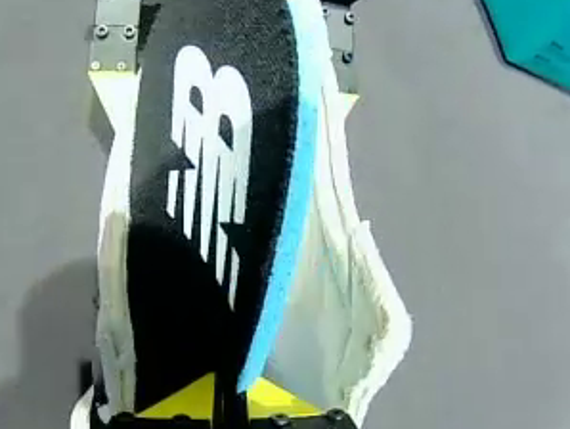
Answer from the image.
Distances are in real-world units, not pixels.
I want to know how far the spot at pixel column 394, row 242 is from the spot at pixel column 563, row 276.
I'd say 18.1 cm.
Is it the case that the spot at pixel column 528, row 293 lies farther from the camera than the spot at pixel column 35, row 217? (Y/N)
Y
What's the depth of the spot at pixel column 563, row 276 in this frame?
Maybe 28.0 cm.
Now find how far the spot at pixel column 532, row 89 is from the spot at pixel column 56, row 418.
Approximately 44.2 cm.
Which one's nearer, the spot at pixel column 104, row 71 or the spot at pixel column 532, row 89?
The spot at pixel column 104, row 71 is closer to the camera.
What's the camera's distance to the spot at pixel column 56, row 418?
Roughly 15.5 cm.
